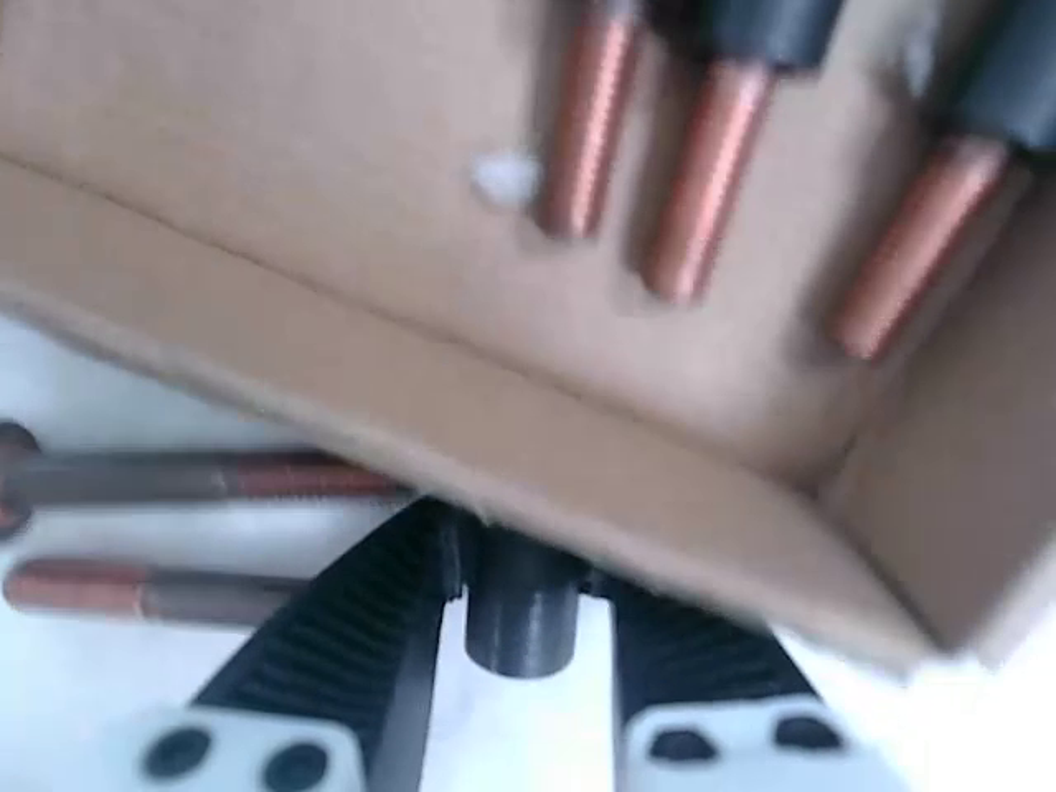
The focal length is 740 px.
**Question:** Find the true width of the dark sleeve. In m, please. Return JSON.
**Answer:** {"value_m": 0.018}

